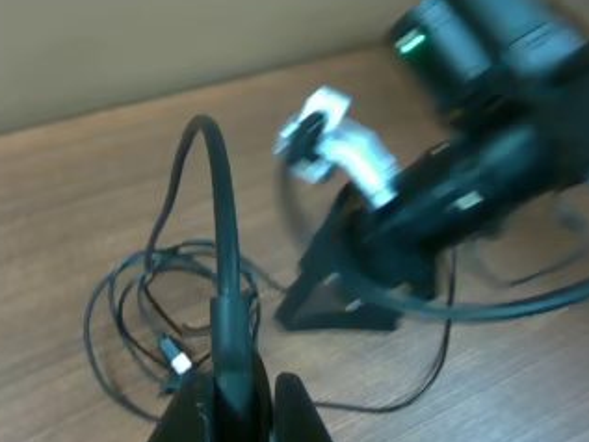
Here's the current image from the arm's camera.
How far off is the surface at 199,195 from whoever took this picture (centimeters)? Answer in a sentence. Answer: Along the camera's viewing axis, the surface at 199,195 is 58.3 centimeters out.
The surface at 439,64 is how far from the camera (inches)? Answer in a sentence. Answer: Looking through the camera, the surface at 439,64 is about 12.9 inches away.
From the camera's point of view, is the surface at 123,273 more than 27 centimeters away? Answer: yes
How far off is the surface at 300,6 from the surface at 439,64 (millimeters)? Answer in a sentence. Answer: The surface at 439,64 and the surface at 300,6 are 361 millimeters apart.
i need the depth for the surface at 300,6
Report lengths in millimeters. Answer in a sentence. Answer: The surface at 300,6 has a depth from the camera of 648 millimeters.
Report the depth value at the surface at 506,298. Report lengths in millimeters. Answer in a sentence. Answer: From where the picture was taken, the surface at 506,298 is about 629 millimeters away.
